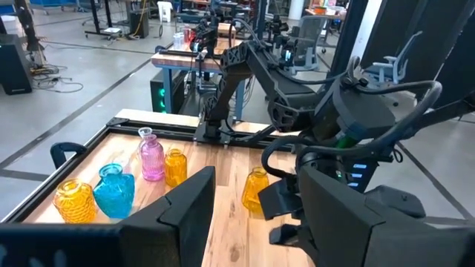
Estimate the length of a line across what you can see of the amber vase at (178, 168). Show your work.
True size ≈ 5.4 cm
Endpoints: (165, 168), (186, 168)
Size in the image = 186 - 165 = 21 px
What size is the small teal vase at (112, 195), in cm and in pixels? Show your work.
True size ≈ 12.5 cm
Endpoints: (109, 217), (119, 164)
Size in the image = sqrt((119 - 109)^2 + (217 - 164)^2) = 54 px
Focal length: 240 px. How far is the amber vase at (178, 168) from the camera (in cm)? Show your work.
Depth = focal length * true size / size in the image = 240 * 5.4 / 21 = 61.7 cm
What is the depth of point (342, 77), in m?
0.274
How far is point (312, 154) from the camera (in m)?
0.294
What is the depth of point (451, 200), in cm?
202.5
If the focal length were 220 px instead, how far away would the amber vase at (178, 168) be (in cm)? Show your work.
Depth = focal length * true size / size in the image = 220 * 5.4 / 21 = 56.6 cm
